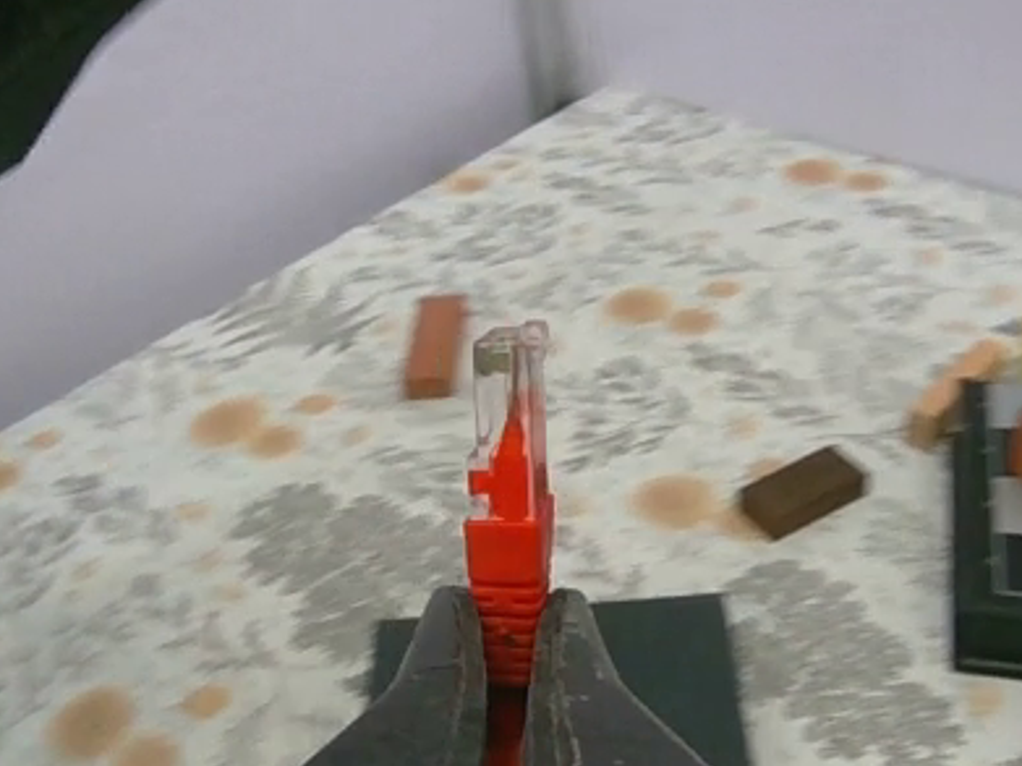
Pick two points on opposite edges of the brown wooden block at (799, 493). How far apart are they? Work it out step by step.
Physical size ≈ 6.1 cm
Edge pixels: (748, 519), (855, 466)
Size in the image = √((855 - 748)² + (519 - 466)²) = 119 px
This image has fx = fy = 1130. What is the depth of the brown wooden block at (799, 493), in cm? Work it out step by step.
Depth = focal length · physical size / size in the image = 1130 · 6.1 / 119 = 57.9 cm
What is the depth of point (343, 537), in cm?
59.5
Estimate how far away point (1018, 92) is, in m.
0.715
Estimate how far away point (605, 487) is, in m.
0.598
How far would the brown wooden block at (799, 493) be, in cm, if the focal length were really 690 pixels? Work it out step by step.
Depth = focal length · physical size / size in the image = 690 · 6.1 / 119 = 35.4 cm
